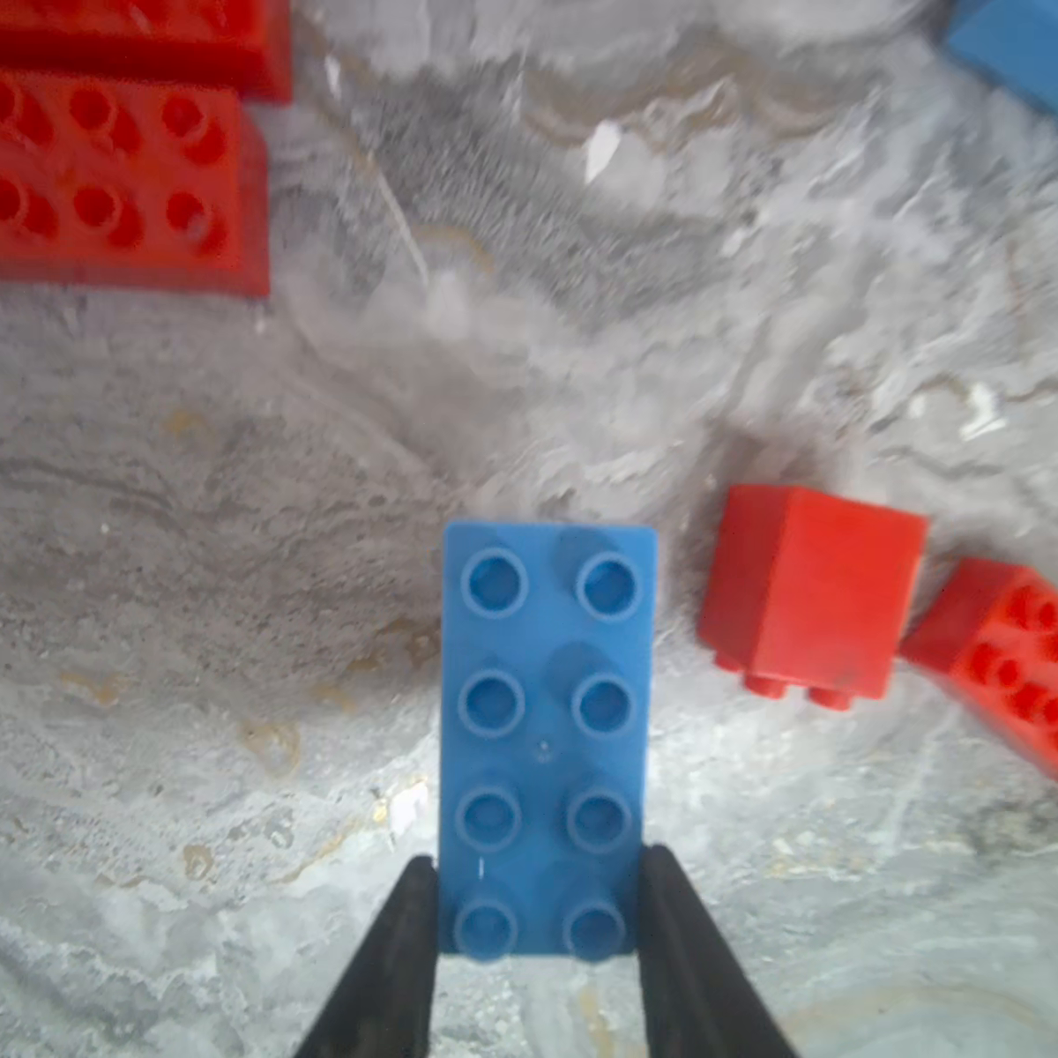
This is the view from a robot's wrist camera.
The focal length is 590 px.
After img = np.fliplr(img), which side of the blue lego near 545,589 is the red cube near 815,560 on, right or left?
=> left
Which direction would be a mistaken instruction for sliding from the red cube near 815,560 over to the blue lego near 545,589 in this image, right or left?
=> right
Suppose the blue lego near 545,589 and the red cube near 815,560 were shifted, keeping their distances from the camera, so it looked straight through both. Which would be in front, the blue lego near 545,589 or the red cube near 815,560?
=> the blue lego
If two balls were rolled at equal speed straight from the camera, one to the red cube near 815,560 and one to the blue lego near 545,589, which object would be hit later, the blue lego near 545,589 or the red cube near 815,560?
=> the red cube
